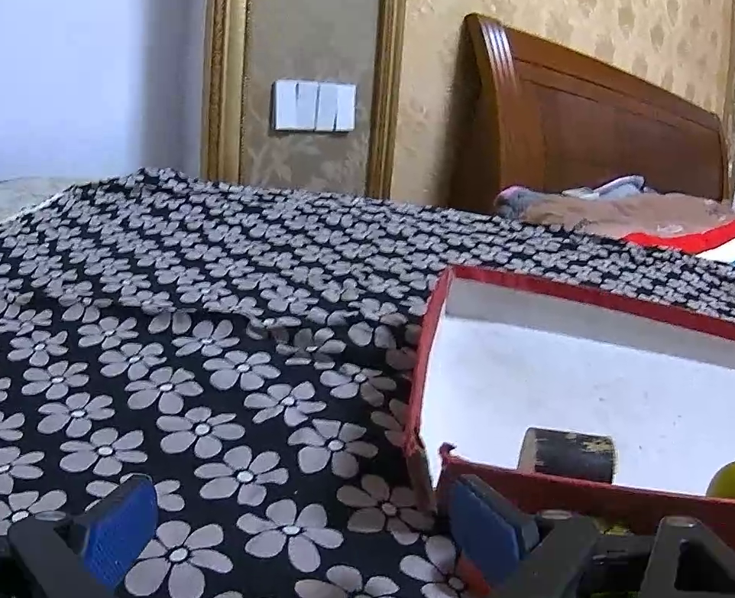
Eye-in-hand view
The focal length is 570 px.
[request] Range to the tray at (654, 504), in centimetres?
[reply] Around 17.9 centimetres
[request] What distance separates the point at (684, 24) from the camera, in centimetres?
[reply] Around 190.5 centimetres
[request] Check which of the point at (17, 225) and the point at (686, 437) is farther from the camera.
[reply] The point at (17, 225)
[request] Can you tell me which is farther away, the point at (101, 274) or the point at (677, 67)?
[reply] The point at (677, 67)
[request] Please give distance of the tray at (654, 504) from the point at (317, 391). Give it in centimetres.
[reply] Around 16.6 centimetres
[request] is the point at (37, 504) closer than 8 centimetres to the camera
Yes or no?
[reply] No
